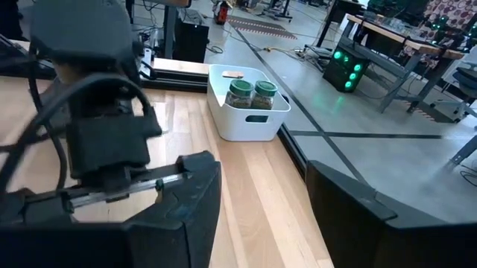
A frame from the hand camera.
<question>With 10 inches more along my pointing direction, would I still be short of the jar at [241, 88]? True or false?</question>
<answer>True.</answer>
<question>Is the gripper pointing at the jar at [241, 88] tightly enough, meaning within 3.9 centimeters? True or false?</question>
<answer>True.</answer>
